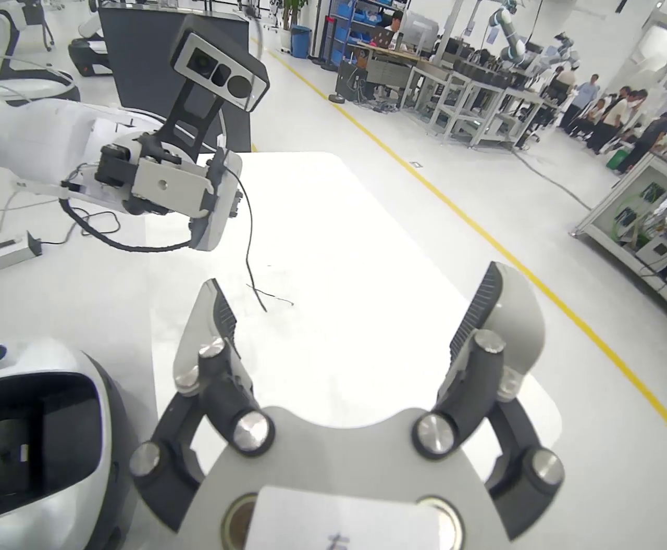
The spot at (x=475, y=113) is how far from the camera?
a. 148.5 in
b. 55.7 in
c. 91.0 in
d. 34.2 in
a.

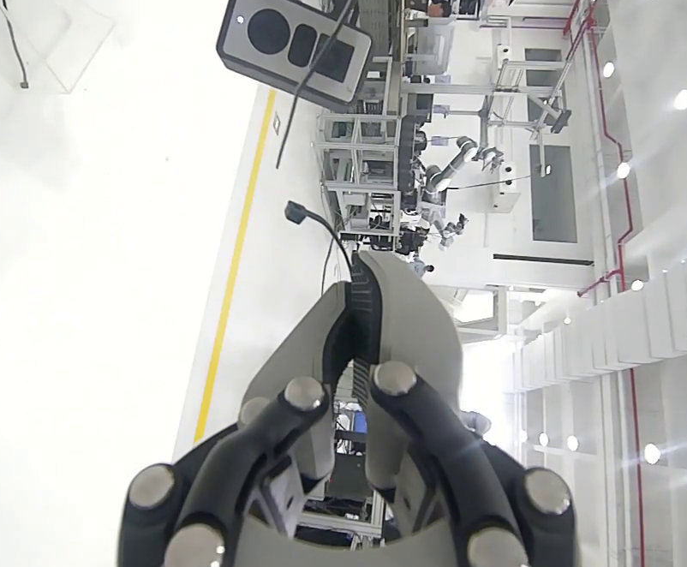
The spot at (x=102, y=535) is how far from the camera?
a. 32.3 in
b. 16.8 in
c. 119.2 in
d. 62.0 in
b.

